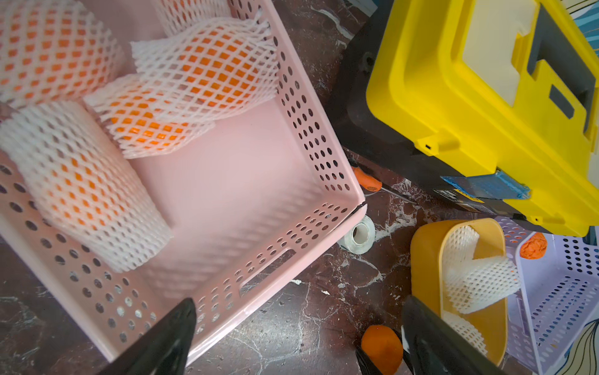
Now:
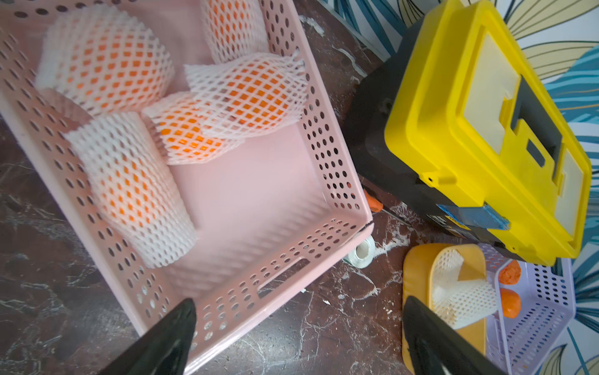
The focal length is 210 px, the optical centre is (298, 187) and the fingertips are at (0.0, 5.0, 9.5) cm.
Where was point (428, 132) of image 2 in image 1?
[418, 87]
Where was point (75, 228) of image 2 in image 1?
[7, 238]
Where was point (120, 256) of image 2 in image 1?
[75, 263]
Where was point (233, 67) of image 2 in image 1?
[183, 37]
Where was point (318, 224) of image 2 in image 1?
[309, 210]
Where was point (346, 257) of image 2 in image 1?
[342, 243]
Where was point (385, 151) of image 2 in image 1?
[370, 118]
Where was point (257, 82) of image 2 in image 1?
[212, 52]
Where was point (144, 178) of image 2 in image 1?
[89, 175]
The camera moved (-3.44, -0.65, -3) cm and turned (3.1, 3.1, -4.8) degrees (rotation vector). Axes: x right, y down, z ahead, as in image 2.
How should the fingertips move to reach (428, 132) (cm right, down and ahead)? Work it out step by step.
In image 1: (418, 87)
Lens distortion: small
With the camera's turn undone = (418, 87) rotated by (-3.1, -3.1, 4.8) degrees = (408, 113)
Disparity in x = 408 − 428 = -20 px
Pixels from centre = 408 − 298 = 110 px
Depth = (focal length × move right − pixels from centre × move ahead) ÷ disparity = (210 × (-3.44) − 110 × (-3)) ÷ (-20) = (-722.4 − (-330)) ÷ (-20) = -392.4 ÷ (-20) = 19.6 cm
Right of the camera ≈ 12.1 cm
Down from the camera ≈ -4.7 cm
From the fingertips = (right, down, depth) − fingertips = (12.1, -4.7, 19.6) − (0.0, 5.0, 9.5) = (12.1, -9.7, 10.1) cm
Between the fingers? no
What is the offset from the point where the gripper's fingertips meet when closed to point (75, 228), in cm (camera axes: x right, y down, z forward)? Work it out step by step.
In image 1: (7, 238)
Lens distortion: small
With the camera's turn undone = (7, 238) rotated by (-3.1, -3.1, 4.8) degrees = (-37, 227)
Disparity in x = -37 − 75 = -112 px
Pixels from centre = -37 − 298 = -335 px
Depth = (focal length × move right − pixels from centre × move ahead) ÷ disparity = (210 × (-3.44) − (-335) × (-3)) ÷ (-112) = (-722.4 − 1005) ÷ (-112) = -1727.4 ÷ (-112) = 15.4 cm
Right of the camera ≈ -16.4 cm
Down from the camera ≈ 2.8 cm
From the fingertips = (right, down, depth) − fingertips = (-16.4, 2.8, 15.4) − (0.0, 5.0, 9.5) = (-16.4, -2.2, 5.9) cm
Between the fingers? no
